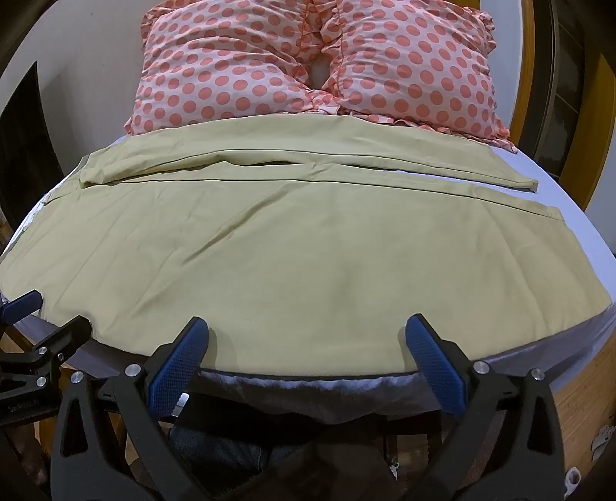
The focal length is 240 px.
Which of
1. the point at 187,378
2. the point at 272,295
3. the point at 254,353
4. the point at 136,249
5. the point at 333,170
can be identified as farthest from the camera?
the point at 333,170

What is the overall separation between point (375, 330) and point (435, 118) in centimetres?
44.3

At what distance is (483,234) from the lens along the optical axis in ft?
0.52

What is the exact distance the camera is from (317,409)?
9.8 cm

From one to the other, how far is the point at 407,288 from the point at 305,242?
0.07 meters

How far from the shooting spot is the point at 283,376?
0.310ft

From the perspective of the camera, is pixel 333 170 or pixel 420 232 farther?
pixel 333 170

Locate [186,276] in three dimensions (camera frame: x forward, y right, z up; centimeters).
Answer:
(13.3, -7.4, -1.6)

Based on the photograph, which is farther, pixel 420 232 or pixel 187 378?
pixel 420 232

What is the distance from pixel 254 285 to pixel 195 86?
1.487 feet

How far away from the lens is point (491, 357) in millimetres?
92

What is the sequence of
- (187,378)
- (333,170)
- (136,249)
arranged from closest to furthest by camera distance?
(187,378)
(136,249)
(333,170)

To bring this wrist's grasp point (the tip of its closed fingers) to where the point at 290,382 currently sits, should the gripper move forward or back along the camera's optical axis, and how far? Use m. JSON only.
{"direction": "back", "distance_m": 0.035}

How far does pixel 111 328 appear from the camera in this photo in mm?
101

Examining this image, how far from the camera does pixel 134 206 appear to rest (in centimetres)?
19.6

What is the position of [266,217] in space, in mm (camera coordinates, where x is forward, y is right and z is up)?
(172, -30, 25)

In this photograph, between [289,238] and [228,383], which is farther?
[289,238]

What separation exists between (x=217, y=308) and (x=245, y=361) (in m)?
0.04

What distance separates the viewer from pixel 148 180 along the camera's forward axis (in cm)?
23.5

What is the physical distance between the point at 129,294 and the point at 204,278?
0.185 ft

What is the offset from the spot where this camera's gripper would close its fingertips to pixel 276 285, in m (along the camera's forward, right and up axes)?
(0.001, -0.018, 0.017)

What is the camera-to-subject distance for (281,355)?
0.10m

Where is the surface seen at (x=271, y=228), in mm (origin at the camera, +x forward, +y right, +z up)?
(164, -25, 16)

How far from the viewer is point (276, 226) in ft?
0.54

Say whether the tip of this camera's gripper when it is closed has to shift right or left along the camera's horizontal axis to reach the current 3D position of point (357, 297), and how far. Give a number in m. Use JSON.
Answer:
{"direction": "right", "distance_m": 0.026}

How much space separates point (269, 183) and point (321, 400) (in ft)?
0.58

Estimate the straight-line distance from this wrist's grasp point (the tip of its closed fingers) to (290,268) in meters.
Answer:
0.03
